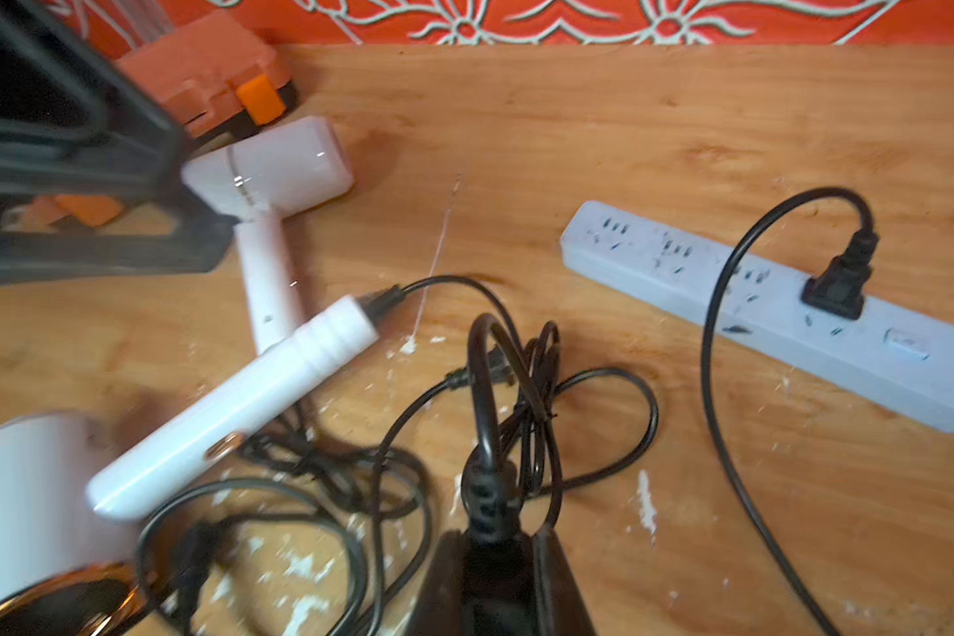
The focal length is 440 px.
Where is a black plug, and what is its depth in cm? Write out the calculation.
Location: (833, 293)
Endpoints: (828, 311), (854, 233)
Size in the image = sqrt((854 - 828)**2 + (311 - 233)**2) = 82 px
Real size ~ 4.2 cm
Distance from the camera = focal length * real size / size in the image = 440 * 4.2 / 82 = 22.5 cm
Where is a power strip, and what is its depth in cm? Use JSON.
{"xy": [928, 369], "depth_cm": 21.7}
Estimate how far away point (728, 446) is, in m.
0.240
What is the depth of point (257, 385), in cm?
25.8
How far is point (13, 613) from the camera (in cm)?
20.9
